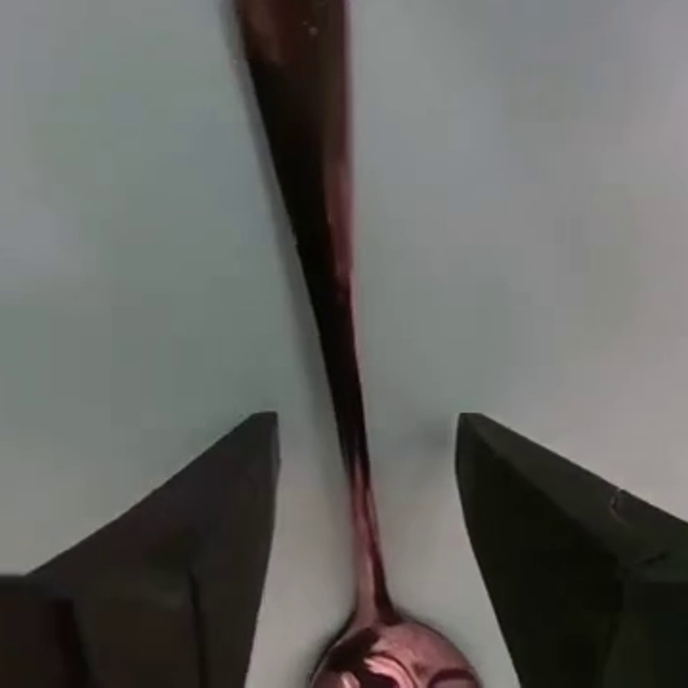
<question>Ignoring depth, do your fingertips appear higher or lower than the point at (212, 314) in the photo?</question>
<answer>Lower</answer>
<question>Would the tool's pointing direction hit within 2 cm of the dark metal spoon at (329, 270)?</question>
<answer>No</answer>
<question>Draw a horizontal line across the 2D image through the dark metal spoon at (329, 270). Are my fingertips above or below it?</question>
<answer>Below</answer>
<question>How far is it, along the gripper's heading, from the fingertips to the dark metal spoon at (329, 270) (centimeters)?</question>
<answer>0.6</answer>
